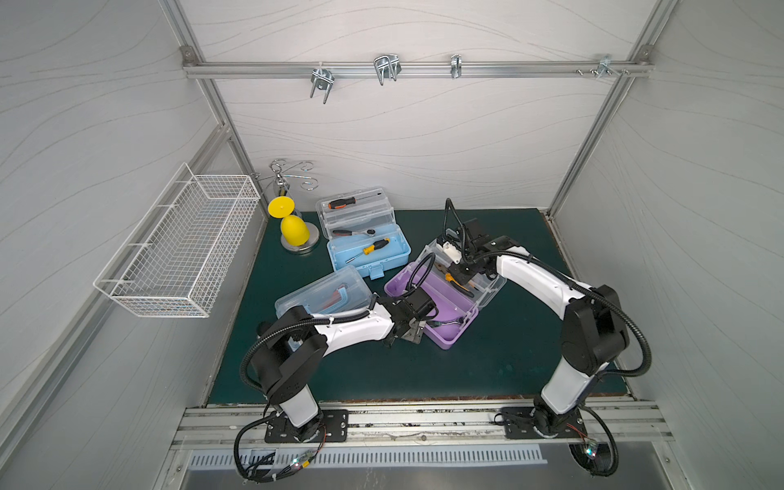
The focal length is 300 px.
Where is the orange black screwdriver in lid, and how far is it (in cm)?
(335, 204), 105.9 cm
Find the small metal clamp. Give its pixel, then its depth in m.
(456, 67), 0.805 m
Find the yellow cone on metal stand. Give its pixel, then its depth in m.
(297, 235), 0.968 m
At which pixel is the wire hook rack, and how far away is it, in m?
(282, 177), 0.920 m
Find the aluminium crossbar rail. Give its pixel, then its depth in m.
(413, 68), 0.799 m
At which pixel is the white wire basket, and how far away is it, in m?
(178, 257), 0.698 m
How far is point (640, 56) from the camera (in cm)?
80.1
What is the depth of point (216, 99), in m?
0.88
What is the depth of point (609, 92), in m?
0.91
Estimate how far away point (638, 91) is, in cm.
85.4
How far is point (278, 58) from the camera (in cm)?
81.9
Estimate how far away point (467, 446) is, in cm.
72.7
